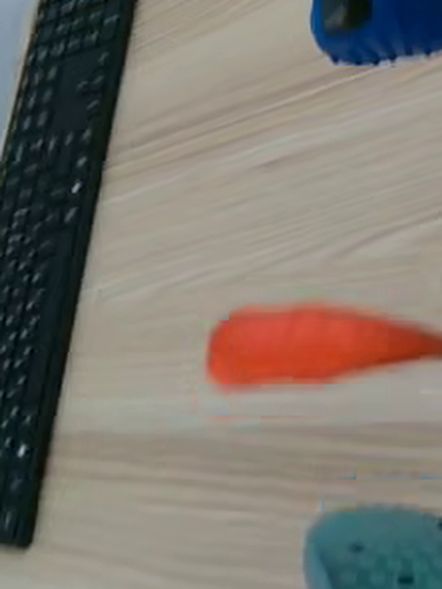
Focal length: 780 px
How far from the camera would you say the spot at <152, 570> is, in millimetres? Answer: Its depth is about 410 mm.
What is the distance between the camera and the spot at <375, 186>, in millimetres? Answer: The camera is 360 mm from the spot at <375, 186>.
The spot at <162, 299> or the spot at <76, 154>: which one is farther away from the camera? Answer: Probably the spot at <76, 154>.
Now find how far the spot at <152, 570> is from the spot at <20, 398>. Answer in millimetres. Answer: roughly 156 mm
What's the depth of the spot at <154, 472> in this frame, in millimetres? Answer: It's about 426 mm away.
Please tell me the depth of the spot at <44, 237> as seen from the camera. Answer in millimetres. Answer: Depth: 542 mm.
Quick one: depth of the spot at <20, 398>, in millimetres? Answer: It's 514 mm away.
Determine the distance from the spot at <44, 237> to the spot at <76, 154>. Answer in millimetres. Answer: Estimated: 61 mm.
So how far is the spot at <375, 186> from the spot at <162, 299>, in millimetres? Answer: About 152 mm apart.
